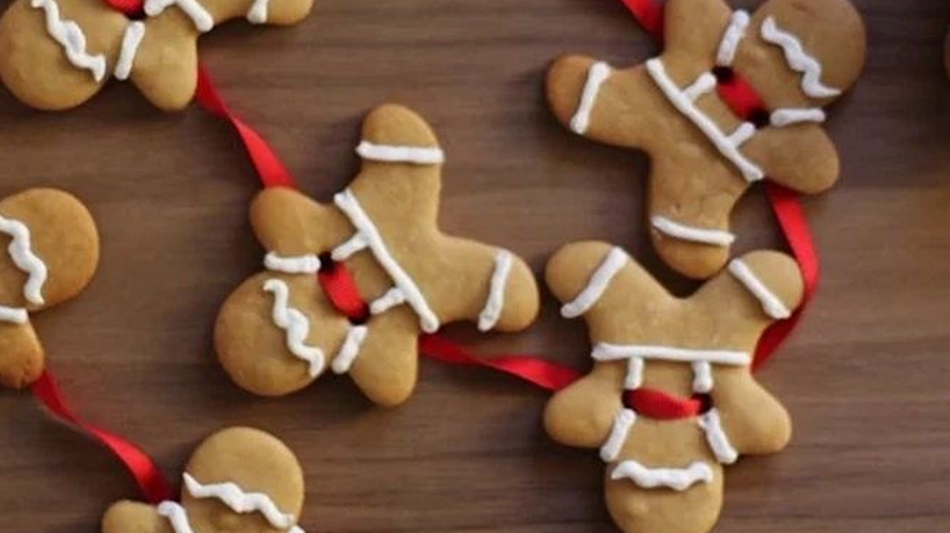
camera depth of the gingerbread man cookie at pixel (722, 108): 32.2 inches
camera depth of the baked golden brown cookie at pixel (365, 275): 32.2 inches
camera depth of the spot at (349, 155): 32.6 inches
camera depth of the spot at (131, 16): 32.4 inches
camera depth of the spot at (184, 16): 32.3 inches
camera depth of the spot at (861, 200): 32.4 inches
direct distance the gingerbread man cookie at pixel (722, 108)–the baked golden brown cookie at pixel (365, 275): 4.1 inches
